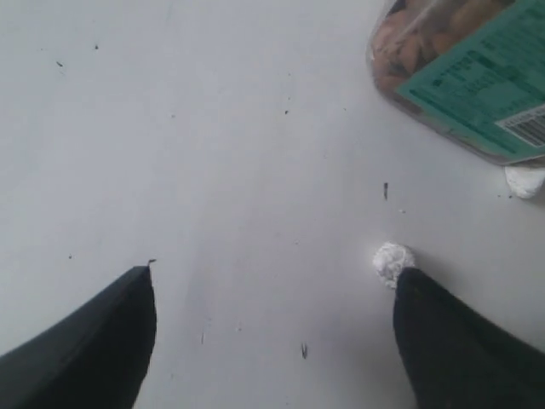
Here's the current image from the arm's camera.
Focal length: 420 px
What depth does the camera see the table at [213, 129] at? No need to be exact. 17 cm.
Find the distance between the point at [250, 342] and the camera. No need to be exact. 16 cm.
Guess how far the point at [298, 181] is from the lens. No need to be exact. 18 cm.
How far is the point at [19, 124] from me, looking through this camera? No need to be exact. 16 cm.
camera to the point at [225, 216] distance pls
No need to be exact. 17 cm.
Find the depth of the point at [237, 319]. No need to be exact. 17 cm.
